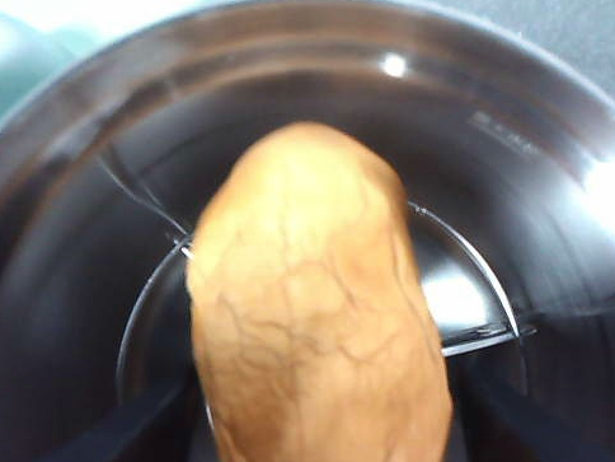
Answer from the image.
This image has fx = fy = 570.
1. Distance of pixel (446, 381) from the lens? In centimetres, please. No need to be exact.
10 centimetres
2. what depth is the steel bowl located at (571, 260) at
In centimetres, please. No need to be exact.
12 centimetres
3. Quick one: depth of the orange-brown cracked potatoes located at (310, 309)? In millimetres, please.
98 millimetres
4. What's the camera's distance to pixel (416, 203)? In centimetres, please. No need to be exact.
15 centimetres
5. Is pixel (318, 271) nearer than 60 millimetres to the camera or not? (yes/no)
no
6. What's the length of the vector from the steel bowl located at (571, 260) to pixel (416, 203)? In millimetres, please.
40 millimetres
